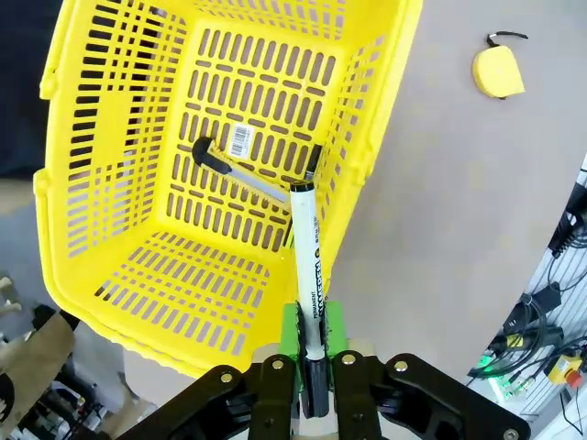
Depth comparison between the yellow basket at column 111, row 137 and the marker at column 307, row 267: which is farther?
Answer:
yellow basket
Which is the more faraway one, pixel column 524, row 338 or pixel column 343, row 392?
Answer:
pixel column 524, row 338
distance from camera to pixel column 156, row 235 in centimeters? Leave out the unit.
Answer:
41.0
